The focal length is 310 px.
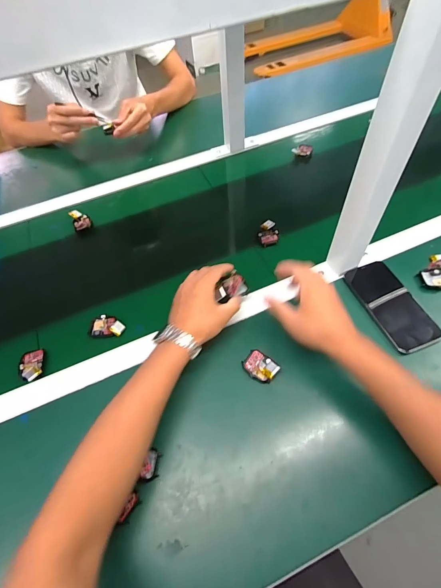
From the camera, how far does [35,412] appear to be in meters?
0.444

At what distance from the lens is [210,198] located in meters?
0.802

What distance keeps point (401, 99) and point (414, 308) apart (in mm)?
301

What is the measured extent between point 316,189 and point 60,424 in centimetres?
70.4

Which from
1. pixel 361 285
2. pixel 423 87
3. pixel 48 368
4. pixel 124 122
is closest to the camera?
pixel 423 87

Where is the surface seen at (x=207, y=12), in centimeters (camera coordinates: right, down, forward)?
(-0.9, -20.0, 21.9)

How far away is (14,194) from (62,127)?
0.204 m

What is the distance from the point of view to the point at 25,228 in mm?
669

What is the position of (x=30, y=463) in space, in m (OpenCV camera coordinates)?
(-0.260, 0.232, 0.422)

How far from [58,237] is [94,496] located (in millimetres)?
555

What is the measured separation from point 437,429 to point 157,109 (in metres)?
0.879

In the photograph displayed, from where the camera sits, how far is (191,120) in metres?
0.925

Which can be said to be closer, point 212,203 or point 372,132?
point 372,132

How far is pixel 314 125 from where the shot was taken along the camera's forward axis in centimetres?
69.8

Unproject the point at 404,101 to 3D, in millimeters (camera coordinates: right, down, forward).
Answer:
(184, -192, 307)

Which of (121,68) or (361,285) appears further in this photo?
(121,68)

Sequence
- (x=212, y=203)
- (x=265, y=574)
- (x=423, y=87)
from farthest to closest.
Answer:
(x=212, y=203) → (x=265, y=574) → (x=423, y=87)

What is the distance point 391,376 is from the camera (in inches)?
13.34

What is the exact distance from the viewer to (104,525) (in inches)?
11.72

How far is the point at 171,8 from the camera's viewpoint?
21.4cm

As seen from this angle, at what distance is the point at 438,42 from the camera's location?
0.875 feet

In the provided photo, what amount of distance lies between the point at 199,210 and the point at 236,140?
19.2cm
